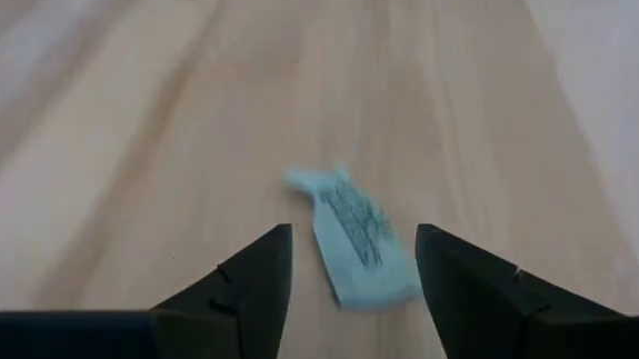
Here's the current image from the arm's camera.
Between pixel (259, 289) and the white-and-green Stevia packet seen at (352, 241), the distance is 5.7 centimetres.
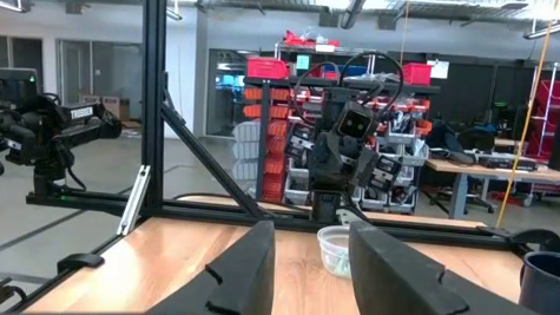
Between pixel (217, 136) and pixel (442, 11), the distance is 324.6 centimetres.
